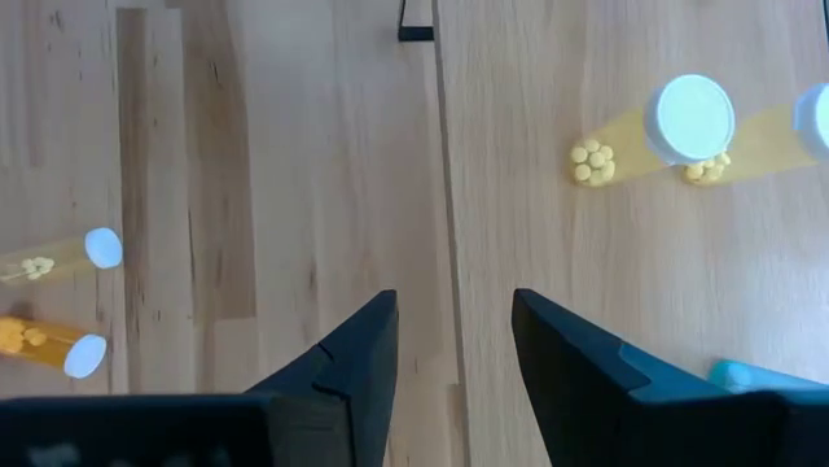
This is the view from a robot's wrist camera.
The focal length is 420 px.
1. If this image were projected onto a thin screen and watched from in front of the screen, would the pale round cap seen at <84, 357> appear to the left or right of the small bottle seen at <678, 131>?
left
2. First claim: the pale round cap seen at <84, 357> is nearer the camera than the small bottle seen at <678, 131>. Second claim: the small bottle seen at <678, 131> is nearer the camera than the pale round cap seen at <84, 357>. Which is false, the first claim or the second claim?
the first claim
3. For a loop over y counting up from 0 in top-left-origin pixel coordinates, which is reached first, the small bottle seen at <678, 131> or the pale round cap seen at <84, 357>?
the small bottle
4. If detections are sorted by top-left-origin y in descending order, which comes first, the pale round cap seen at <84, 357> or the yellow bottle seen at <781, 136>?
the pale round cap
5. Which side of the pale round cap seen at <84, 357> do I put my fingers on to slide it closer to the gripper, right or left, in the camera view?
left
